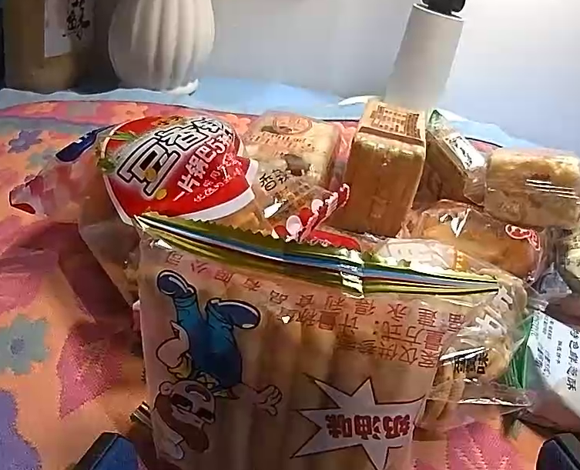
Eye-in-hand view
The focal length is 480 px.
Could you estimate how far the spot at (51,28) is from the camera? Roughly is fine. around 15 inches
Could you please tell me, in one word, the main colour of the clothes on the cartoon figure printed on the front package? Blue
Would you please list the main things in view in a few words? Packaged snacks, patterned cloth, ribbed vase
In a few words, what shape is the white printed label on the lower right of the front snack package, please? A spiky starburst
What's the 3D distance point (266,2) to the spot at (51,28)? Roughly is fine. around 8 inches
